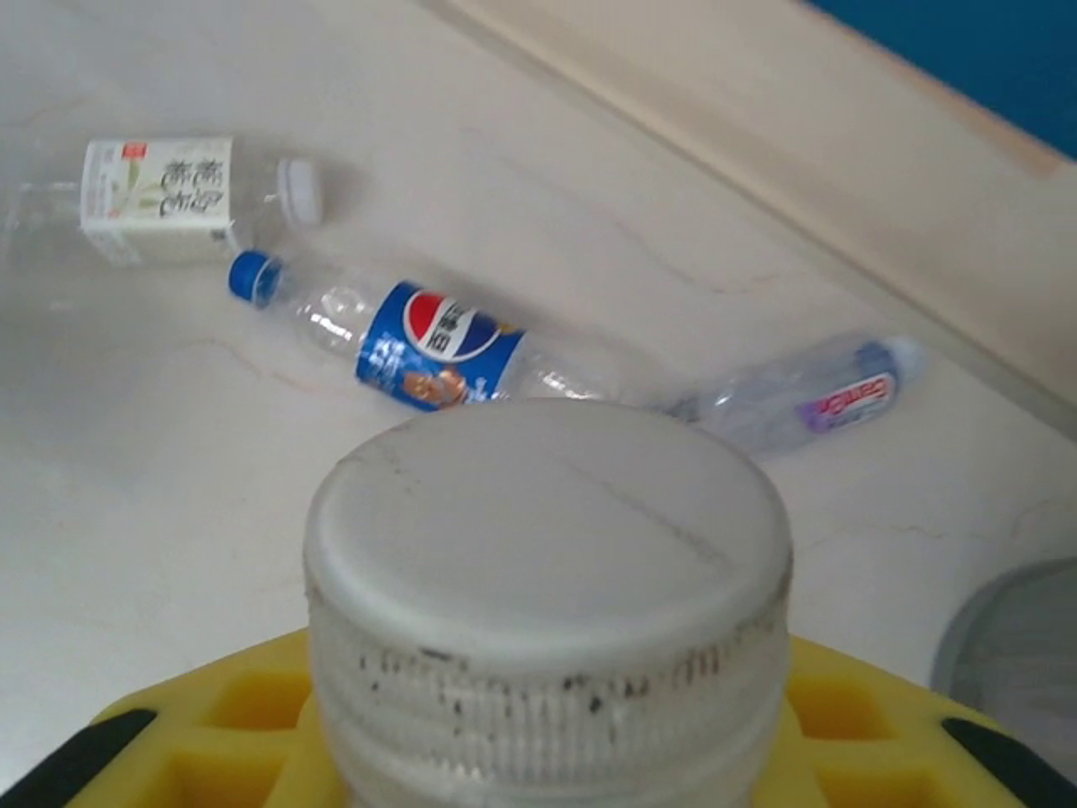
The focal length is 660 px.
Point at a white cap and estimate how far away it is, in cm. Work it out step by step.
Position in the image: (297, 175)
Endpoints: (300, 160), (300, 228)
Size in pixels = 228 - 160 = 68 px
True size ≈ 4.0 cm
Depth = focal length · true size / size in pixels = 660 · 4.0 / 68 = 38.8 cm
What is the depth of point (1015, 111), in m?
0.330
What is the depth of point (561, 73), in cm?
49.2
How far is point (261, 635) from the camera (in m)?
0.347
